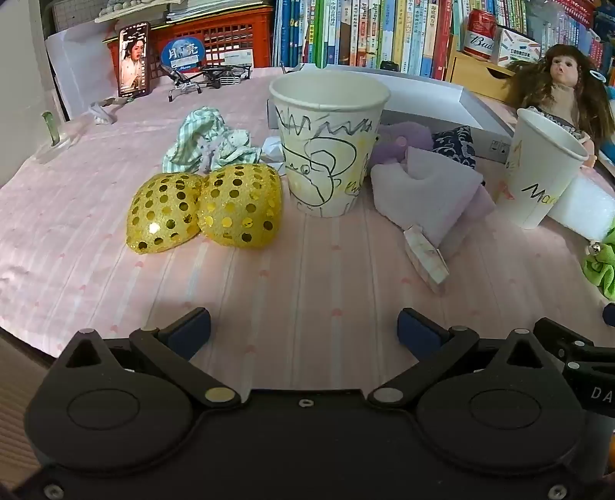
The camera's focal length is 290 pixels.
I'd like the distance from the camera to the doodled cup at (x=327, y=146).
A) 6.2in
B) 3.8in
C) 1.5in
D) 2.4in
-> A) 6.2in
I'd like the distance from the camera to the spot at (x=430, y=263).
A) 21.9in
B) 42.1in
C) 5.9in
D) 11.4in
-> C) 5.9in
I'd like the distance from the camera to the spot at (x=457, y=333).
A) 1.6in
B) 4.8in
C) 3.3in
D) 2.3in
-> C) 3.3in
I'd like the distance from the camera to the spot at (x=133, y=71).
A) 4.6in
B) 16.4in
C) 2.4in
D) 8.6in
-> B) 16.4in
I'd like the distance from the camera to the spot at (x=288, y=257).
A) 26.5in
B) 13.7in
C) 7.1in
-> C) 7.1in
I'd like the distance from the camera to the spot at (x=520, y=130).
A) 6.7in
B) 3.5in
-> A) 6.7in
